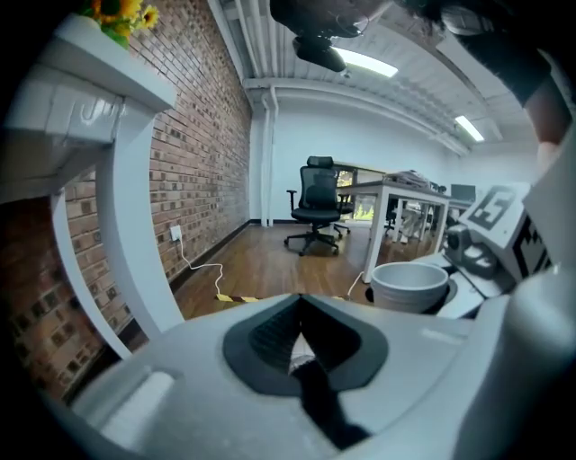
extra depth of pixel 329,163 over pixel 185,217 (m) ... 0.75
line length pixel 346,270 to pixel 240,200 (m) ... 1.77
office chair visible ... yes
